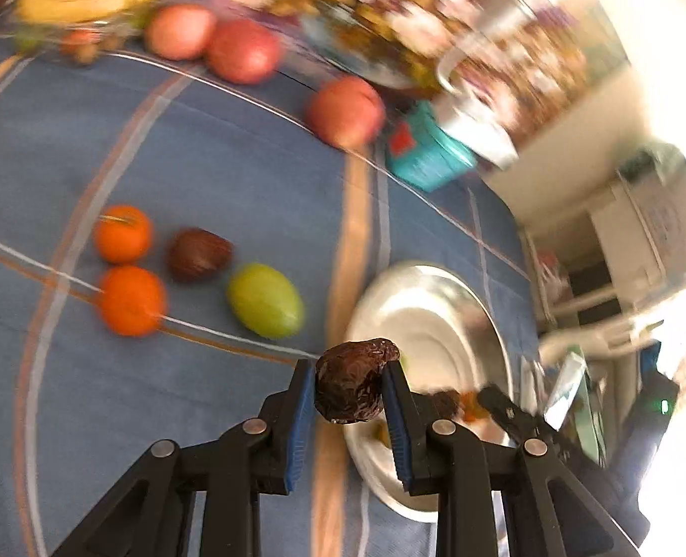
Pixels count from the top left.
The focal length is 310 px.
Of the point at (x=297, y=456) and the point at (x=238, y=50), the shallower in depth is the point at (x=297, y=456).
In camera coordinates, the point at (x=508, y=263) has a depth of 18.6 inches.
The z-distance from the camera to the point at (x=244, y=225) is 8.4 inches.
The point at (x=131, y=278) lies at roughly 5.2 inches from the camera.
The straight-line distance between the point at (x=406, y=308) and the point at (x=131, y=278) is 8.9 inches.
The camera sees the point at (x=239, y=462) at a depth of 2.4 inches.
